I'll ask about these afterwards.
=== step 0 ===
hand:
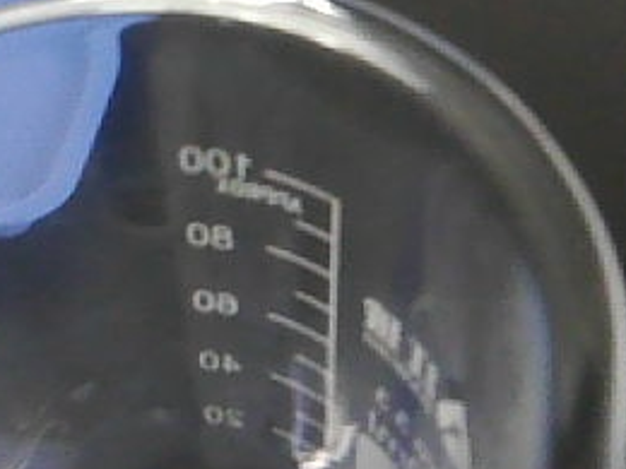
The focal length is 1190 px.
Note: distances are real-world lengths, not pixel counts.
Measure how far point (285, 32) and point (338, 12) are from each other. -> 0.2 inches
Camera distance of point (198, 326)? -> 4.9 inches
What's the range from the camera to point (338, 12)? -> 4.3 inches
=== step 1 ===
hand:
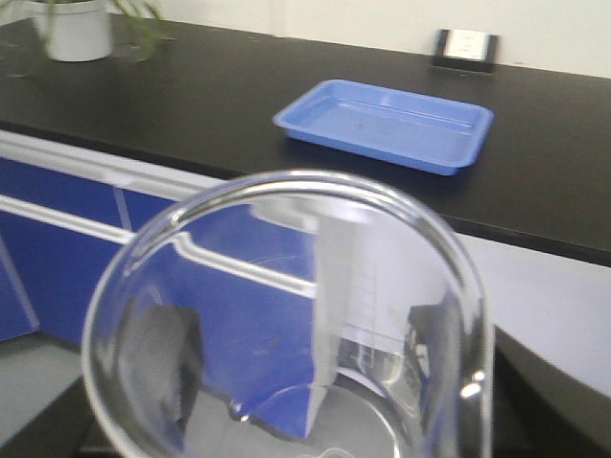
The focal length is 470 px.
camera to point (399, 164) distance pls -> 29.6 inches
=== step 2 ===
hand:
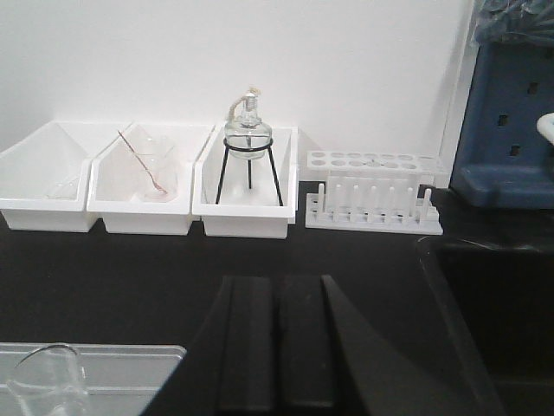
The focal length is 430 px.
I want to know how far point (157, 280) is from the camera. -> 23.4 inches
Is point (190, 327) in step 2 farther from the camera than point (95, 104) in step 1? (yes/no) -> no
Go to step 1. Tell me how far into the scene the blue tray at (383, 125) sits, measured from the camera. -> 34.9 inches
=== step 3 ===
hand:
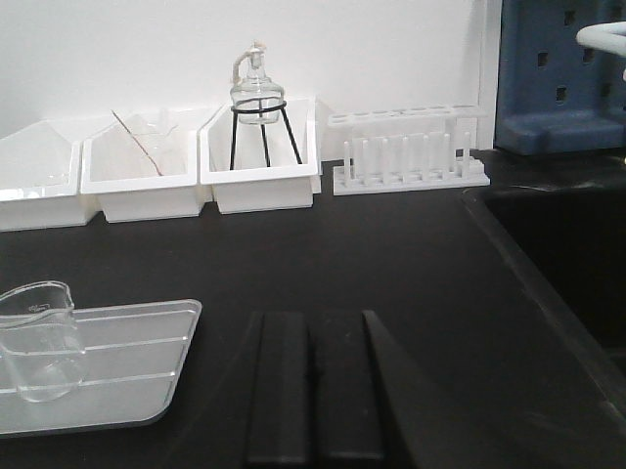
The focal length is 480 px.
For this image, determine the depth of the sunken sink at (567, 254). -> 26.6 inches
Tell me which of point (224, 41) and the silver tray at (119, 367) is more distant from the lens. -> point (224, 41)
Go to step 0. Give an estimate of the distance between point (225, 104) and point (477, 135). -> 1.0 inches
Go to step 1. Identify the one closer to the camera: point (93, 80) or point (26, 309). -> point (93, 80)
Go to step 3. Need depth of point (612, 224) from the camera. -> 25.9 inches
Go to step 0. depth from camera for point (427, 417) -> 4.6 inches
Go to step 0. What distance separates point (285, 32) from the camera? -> 4.3 inches
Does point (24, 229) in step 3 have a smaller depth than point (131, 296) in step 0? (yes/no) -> no
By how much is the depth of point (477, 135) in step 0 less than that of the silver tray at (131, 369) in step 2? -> 13.9 inches
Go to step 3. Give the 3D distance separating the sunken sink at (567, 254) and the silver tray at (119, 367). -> 23.1 inches
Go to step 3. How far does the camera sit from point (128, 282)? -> 20.9 inches
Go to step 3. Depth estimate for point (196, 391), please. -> 14.5 inches
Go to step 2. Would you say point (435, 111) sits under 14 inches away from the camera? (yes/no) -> no
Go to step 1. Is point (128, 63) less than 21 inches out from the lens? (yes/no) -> no
